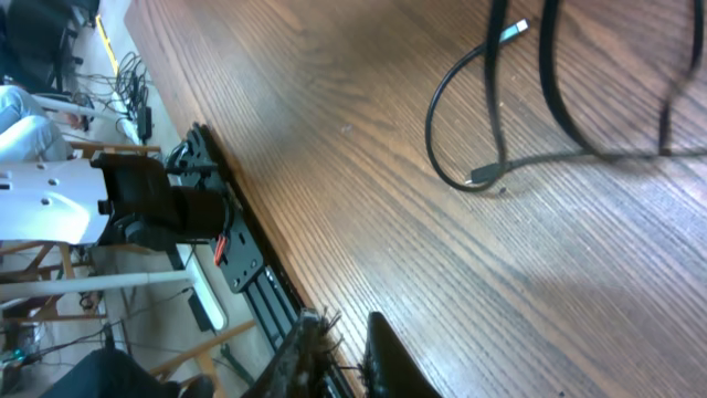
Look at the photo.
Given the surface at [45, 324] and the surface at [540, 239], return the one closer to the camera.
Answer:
Depth-wise, of the surface at [45, 324] and the surface at [540, 239], the nearer is the surface at [540, 239].
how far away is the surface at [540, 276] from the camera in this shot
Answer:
The image puts the surface at [540, 276] at a depth of 270 millimeters.
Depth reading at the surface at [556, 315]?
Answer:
The surface at [556, 315] is at a depth of 263 millimeters.
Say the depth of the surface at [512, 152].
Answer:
The surface at [512, 152] appears at a camera distance of 289 millimeters.
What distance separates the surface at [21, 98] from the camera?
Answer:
The distance from the camera to the surface at [21, 98] is 1534 millimeters.
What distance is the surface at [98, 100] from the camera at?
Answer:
The distance between the camera and the surface at [98, 100] comes out to 2777 millimeters.
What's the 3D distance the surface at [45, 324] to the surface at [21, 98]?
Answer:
Going straight from the surface at [45, 324] to the surface at [21, 98] covers 1875 millimeters.
